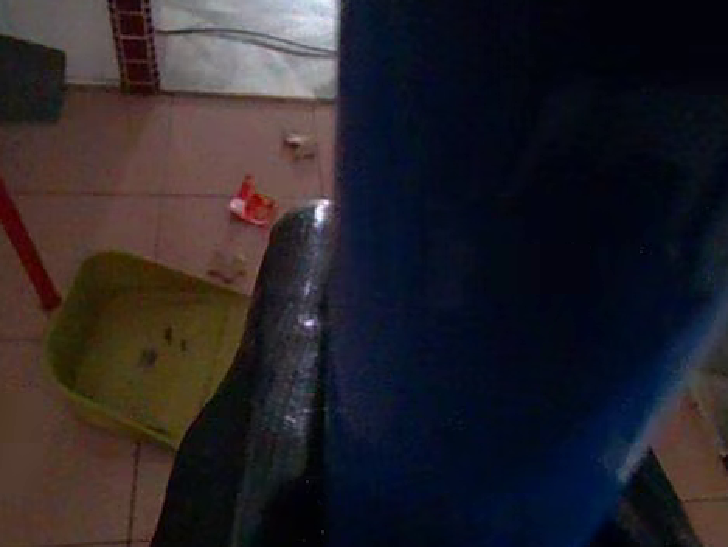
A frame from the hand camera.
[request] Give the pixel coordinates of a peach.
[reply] I don't see any peach in this image.
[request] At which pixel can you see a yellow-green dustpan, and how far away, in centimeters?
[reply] 148,347, 89.8 cm
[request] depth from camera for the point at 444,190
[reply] About 4.7 cm
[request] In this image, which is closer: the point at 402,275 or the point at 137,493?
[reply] The point at 402,275
